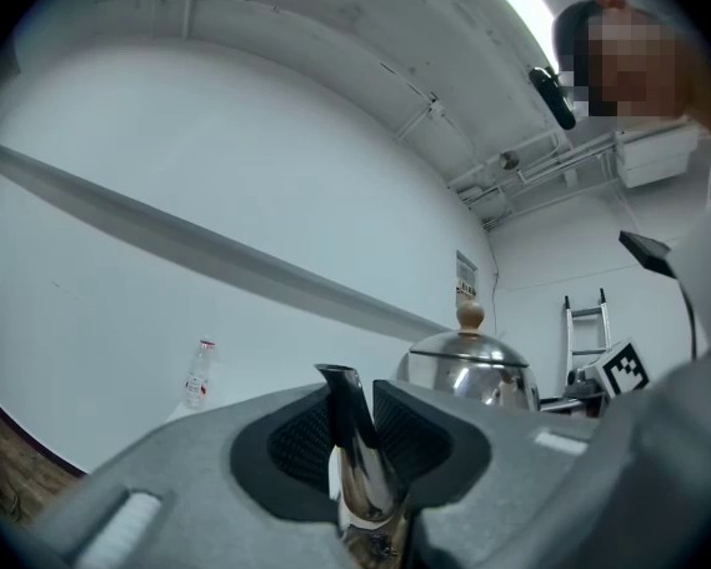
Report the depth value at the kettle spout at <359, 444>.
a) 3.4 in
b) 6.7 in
a

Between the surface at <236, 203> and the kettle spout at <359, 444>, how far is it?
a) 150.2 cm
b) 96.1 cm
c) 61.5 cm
b

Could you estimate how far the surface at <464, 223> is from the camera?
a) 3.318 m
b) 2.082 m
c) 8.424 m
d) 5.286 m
b

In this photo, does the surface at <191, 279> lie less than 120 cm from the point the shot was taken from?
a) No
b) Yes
b

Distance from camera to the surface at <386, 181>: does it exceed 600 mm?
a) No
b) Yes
b

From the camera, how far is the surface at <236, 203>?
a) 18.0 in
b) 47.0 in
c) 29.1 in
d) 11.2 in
c

